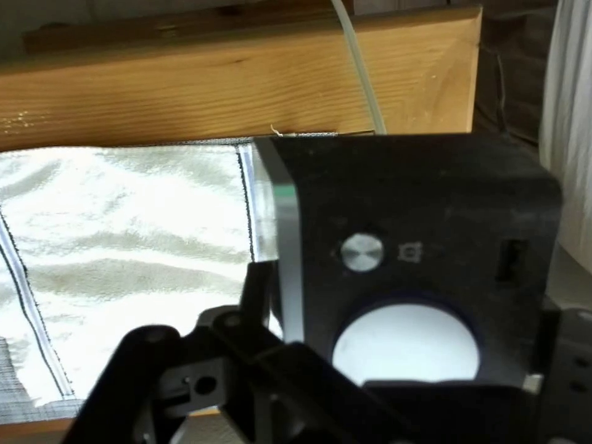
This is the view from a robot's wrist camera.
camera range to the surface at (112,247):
423 millimeters
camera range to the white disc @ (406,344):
123 millimeters
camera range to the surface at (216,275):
449 millimeters
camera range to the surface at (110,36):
892 millimeters
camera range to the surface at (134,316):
463 millimeters
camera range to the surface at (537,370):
130 millimeters
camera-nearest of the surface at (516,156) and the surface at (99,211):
The surface at (516,156)
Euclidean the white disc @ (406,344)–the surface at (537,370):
42 millimeters
